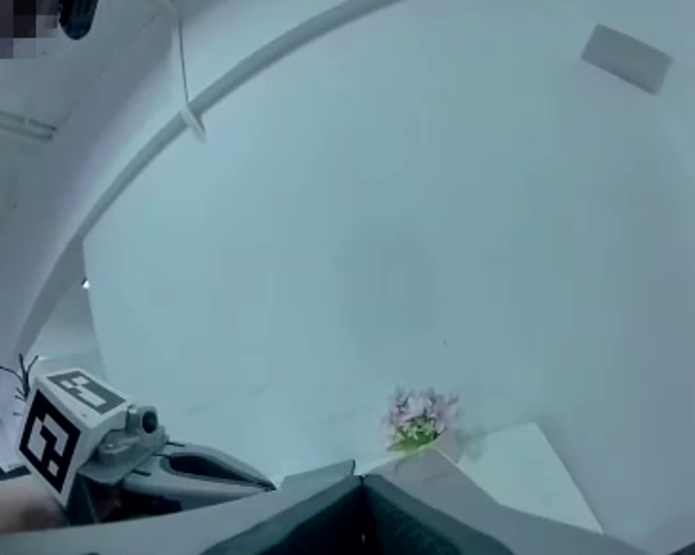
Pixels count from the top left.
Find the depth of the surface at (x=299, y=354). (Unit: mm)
801 millimeters
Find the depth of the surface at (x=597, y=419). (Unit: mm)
505 millimeters
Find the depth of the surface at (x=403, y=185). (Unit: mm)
745 millimeters
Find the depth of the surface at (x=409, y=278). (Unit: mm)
715 millimeters
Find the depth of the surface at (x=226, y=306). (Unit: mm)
909 millimeters
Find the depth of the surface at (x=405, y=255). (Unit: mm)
724 millimeters
